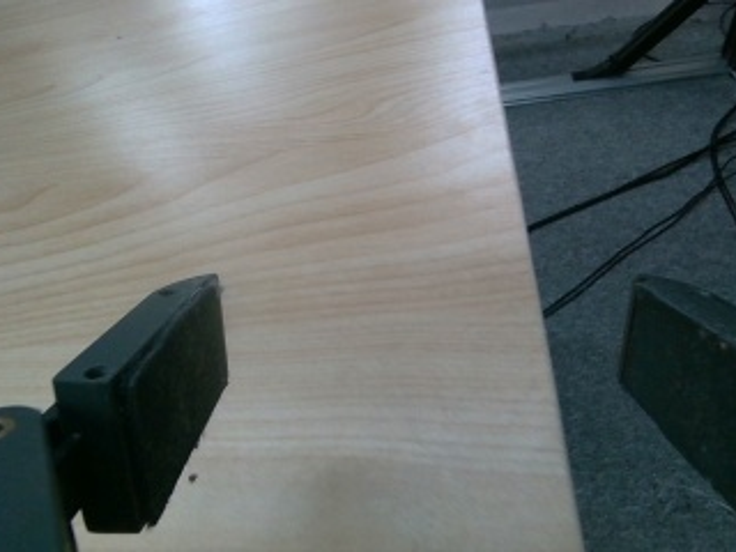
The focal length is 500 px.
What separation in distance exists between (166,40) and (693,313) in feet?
1.059

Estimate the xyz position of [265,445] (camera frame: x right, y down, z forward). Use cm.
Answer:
(-2.6, 4.3, 12.7)

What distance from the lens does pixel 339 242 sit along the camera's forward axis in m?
0.165

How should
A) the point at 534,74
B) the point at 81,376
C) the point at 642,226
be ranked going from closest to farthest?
1. the point at 81,376
2. the point at 642,226
3. the point at 534,74

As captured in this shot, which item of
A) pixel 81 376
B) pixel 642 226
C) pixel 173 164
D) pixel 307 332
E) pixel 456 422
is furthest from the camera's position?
pixel 642 226

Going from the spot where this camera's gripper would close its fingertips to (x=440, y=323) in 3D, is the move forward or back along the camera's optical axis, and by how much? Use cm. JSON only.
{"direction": "forward", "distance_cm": 2.5}

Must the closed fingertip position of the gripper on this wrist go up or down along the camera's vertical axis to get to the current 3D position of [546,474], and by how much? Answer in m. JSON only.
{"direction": "down", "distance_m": 0.037}

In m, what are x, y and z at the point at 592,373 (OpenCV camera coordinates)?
(0.361, 0.157, 0.790)

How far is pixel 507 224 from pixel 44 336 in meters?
0.157

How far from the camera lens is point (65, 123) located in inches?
10.43

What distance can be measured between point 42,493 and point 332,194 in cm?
14.0

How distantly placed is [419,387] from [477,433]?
18 mm

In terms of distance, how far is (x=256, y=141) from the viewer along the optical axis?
21.3 centimetres

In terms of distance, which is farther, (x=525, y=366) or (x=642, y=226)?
(x=642, y=226)

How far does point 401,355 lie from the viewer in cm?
13.4

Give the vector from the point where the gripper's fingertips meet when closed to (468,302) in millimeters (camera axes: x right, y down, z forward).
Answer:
(16, 1, 27)

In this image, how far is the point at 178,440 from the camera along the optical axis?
0.080 metres

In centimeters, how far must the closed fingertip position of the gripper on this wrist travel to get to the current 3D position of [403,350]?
2.6

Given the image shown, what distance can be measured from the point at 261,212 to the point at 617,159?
106.4 cm

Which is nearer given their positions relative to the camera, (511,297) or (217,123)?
(511,297)

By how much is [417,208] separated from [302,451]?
85 mm

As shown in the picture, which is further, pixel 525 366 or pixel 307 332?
pixel 307 332

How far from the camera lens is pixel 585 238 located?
95.2 cm

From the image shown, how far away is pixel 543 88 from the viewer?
126.7 cm

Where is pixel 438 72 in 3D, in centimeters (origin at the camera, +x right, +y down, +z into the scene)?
(3.0, -8.8, 21.4)

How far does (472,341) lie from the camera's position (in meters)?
0.131

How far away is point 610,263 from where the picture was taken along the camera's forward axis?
0.901 metres
